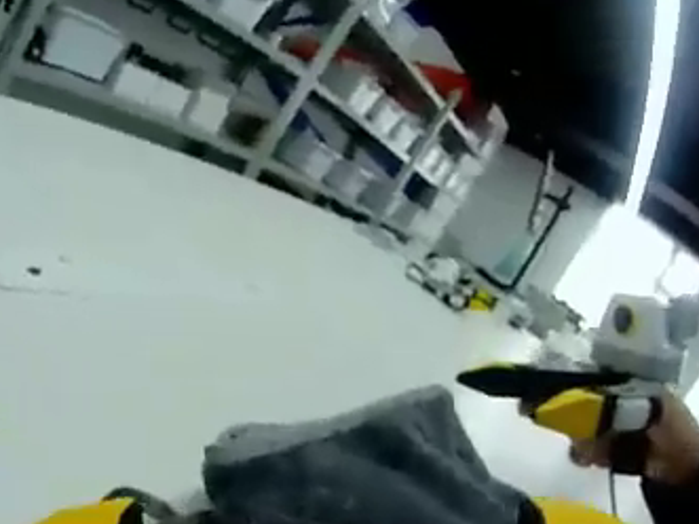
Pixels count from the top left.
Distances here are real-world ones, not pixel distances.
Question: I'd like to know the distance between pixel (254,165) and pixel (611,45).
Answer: Close to 2827 millimeters.

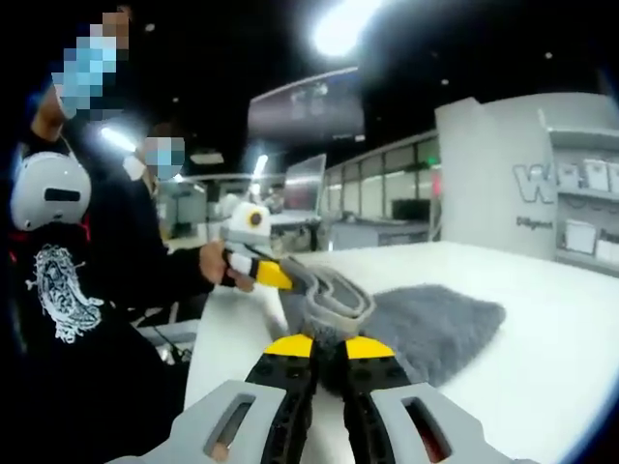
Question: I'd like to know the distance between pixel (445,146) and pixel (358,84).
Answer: Close to 2446 millimeters.

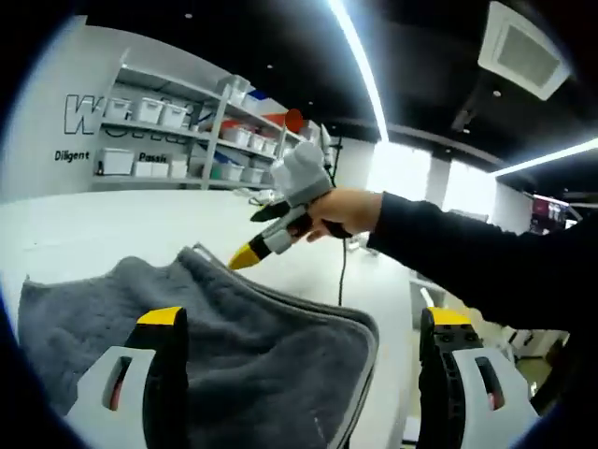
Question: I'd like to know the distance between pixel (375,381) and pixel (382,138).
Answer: Close to 5761 millimeters.

